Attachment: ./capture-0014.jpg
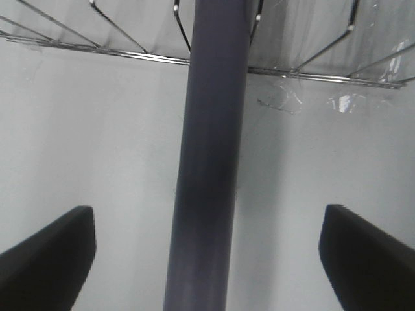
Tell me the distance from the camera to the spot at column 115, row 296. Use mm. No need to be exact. About 282 mm.
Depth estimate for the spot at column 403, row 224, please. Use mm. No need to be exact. About 254 mm.
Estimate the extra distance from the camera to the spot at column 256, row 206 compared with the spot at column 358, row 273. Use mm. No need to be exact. About 166 mm.
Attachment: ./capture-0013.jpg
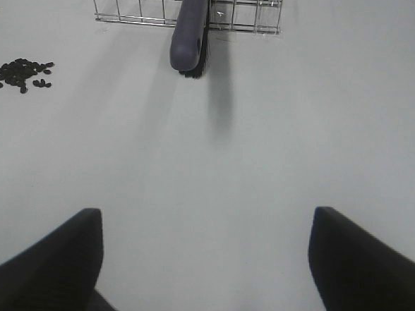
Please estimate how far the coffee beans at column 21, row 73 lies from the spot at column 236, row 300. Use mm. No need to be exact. About 407 mm.
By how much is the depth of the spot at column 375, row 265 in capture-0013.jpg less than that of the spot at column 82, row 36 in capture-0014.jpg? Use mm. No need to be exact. 175 mm.
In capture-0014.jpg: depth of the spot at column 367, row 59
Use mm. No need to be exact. About 244 mm.
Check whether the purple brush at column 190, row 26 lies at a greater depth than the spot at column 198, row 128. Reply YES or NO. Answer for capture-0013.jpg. NO.
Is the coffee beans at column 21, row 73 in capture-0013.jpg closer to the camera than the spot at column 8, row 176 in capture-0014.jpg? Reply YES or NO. NO.
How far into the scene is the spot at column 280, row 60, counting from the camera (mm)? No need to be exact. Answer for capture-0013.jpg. About 518 mm.
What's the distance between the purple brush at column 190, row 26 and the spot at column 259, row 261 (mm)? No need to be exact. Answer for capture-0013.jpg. About 237 mm.
